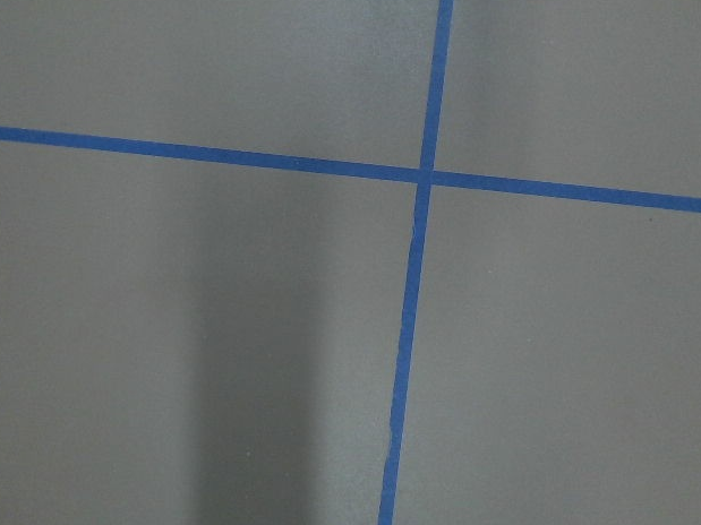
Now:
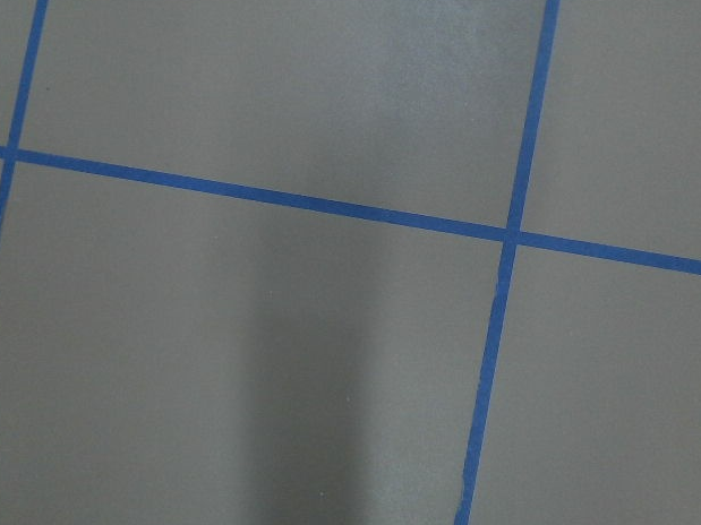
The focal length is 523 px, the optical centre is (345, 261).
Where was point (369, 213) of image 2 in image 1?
[279, 162]
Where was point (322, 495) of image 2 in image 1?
[249, 454]
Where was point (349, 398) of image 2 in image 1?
[270, 354]
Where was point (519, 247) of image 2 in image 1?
[433, 187]
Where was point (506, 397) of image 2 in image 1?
[429, 341]
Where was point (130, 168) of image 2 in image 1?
[23, 128]
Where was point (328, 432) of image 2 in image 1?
[251, 391]
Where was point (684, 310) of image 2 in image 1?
[601, 241]
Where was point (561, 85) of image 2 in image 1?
[467, 18]
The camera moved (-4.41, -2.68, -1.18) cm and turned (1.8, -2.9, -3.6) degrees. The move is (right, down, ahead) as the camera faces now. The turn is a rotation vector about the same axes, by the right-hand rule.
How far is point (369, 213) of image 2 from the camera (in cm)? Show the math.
Match in image 1: (279, 162)
Lens distortion: small
Corrected for the turn = (279, 162) rotated by (-1.8, 2.9, 3.6) degrees = (312, 176)
Shift in x = 312 - 369 = -57 px
Pixels from centre = 312 - 345 = -33 px
Depth = (focal length · move right - pixels from centre · move ahead) / shift = (523 · (-4.41) - (-33) · (-1.18)) / (-57) = (-2306.43 - 38.94) / (-57) = -2345.37 / (-57) = 41.1 cm
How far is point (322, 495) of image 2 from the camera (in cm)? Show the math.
Match in image 1: (249, 454)
Lens distortion: small
Corrected for the turn = (249, 454) rotated by (-1.8, 2.9, 3.6) degrees = (263, 465)
Shift in x = 263 - 322 = -59 px
Pixels from centre = 263 - 345 = -82 px
Depth = (focal length · move right - pixels from centre · move ahead) / shift = (523 · (-4.41) - (-82) · (-1.18)) / (-59) = (-2306.43 - 96.76) / (-59) = -2403.19 / (-59) = 40.7 cm
